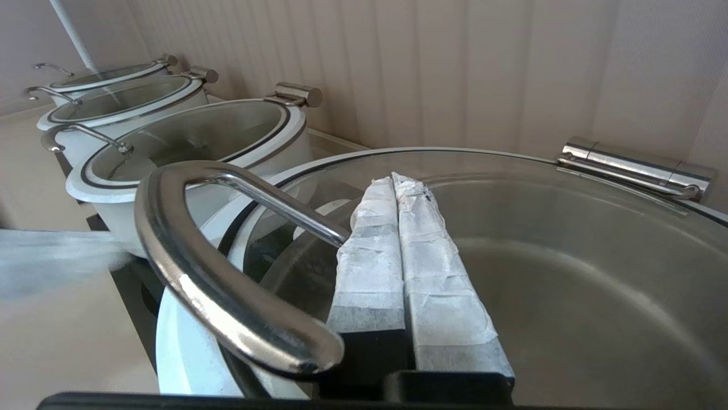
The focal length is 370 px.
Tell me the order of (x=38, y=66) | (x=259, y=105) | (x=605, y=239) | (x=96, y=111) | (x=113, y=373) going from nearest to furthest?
(x=605, y=239)
(x=113, y=373)
(x=259, y=105)
(x=96, y=111)
(x=38, y=66)

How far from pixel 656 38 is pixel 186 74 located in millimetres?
892

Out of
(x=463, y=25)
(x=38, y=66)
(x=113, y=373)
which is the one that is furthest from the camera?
(x=38, y=66)

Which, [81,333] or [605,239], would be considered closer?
[605,239]

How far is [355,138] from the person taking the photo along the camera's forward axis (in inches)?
25.32

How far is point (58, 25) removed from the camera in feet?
3.824

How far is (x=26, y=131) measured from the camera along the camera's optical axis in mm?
1076

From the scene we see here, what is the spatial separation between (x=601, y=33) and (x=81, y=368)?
58.5 cm

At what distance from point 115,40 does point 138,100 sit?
24.42 inches

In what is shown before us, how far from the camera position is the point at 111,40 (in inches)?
47.93

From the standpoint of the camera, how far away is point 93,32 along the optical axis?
1186 mm

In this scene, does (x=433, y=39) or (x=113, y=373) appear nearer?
(x=113, y=373)

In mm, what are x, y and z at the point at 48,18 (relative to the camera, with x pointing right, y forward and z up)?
(-1002, 1146, 595)

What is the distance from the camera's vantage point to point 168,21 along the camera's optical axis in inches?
41.96

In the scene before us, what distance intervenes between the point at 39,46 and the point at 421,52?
1.349 meters

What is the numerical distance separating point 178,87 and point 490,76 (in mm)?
699

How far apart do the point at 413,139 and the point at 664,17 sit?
307mm

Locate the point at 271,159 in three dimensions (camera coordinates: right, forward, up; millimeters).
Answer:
(-121, 470, 61)

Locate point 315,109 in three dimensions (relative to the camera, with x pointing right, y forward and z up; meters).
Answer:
(-0.094, 0.696, 0.185)

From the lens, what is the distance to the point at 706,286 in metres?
0.215

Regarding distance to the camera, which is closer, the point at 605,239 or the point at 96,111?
the point at 605,239

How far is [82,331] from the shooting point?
1.327 ft

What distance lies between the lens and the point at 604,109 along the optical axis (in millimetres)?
338
